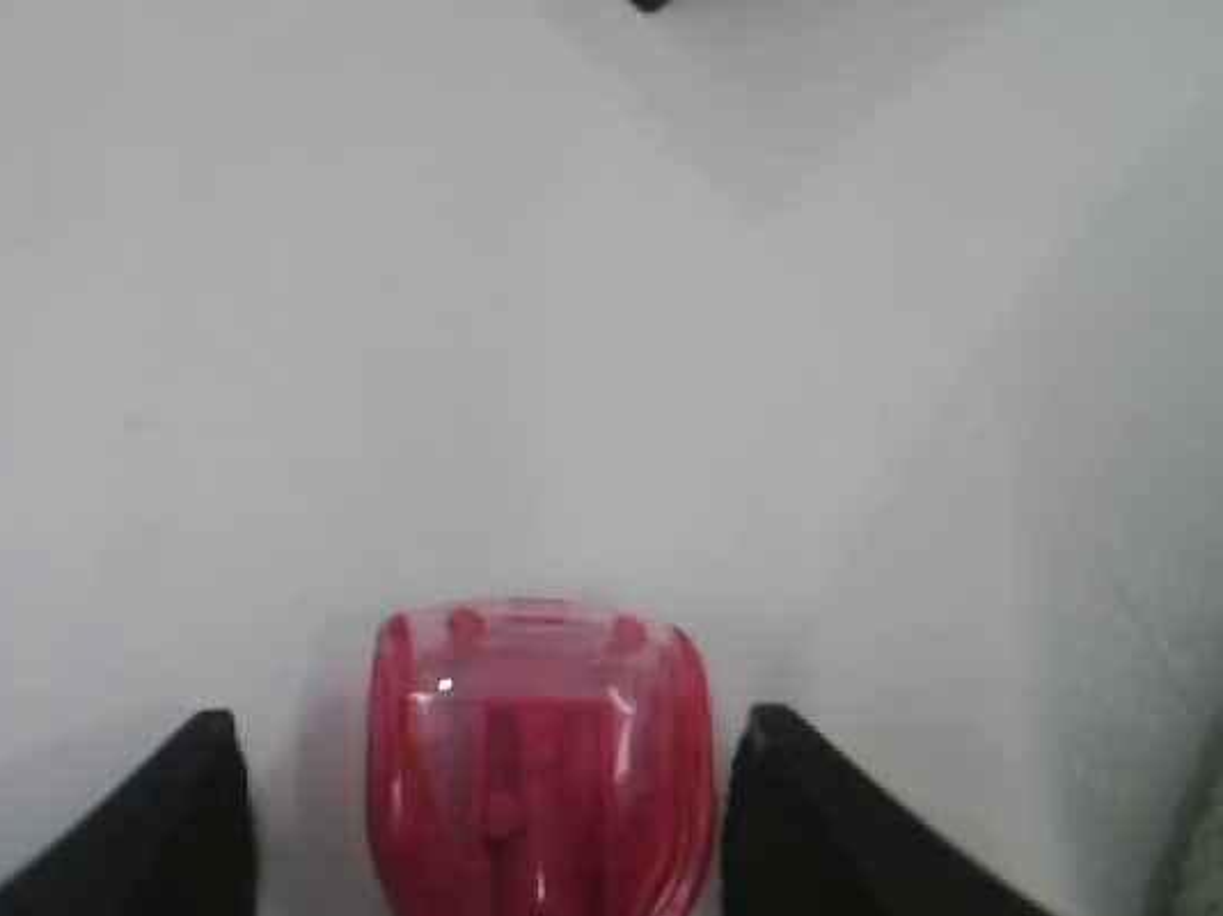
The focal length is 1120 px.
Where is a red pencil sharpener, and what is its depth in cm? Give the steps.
Pixel: (537, 802)
Opposite edges: (367, 801), (713, 801)
Size in pixels = 713 - 367 = 346 px
Real size ≈ 3.7 cm
Depth = focal length × real size / size in pixels = 1120 × 3.7 / 346 = 12.0 cm
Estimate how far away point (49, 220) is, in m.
0.14
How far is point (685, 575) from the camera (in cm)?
14.5
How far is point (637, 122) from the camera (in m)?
0.16
